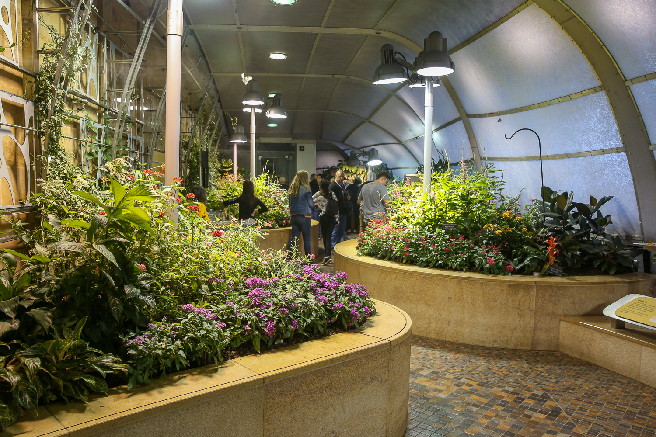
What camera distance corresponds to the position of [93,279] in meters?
2.23

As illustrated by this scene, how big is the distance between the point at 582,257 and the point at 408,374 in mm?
3321

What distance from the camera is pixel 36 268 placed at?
7.50 feet

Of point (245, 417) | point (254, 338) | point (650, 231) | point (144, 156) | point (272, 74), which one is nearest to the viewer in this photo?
point (245, 417)

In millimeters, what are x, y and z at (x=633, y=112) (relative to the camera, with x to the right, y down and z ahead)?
(4137, -1432, 6102)

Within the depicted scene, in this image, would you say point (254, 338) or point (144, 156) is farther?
point (144, 156)

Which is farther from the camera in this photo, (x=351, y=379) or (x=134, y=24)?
(x=134, y=24)

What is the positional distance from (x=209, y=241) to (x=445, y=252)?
10.2 ft

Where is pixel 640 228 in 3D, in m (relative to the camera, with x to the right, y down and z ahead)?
(4.40, 0.14, 6.32)

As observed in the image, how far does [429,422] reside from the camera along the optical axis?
10.2 feet

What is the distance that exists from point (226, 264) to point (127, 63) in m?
5.29

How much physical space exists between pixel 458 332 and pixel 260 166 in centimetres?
1833

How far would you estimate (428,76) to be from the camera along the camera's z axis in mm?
6383

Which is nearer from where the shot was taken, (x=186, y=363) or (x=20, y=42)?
(x=186, y=363)

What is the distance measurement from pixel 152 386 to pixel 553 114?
7670 mm

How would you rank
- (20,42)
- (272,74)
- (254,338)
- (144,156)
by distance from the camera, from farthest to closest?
1. (272,74)
2. (144,156)
3. (20,42)
4. (254,338)

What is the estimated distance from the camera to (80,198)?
266 cm

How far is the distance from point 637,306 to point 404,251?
2.40m

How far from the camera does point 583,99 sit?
22.4 ft

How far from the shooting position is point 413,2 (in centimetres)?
784

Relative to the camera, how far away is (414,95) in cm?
1194

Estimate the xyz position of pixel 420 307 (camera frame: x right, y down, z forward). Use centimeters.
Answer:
(101, 98, 493)

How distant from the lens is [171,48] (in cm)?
327
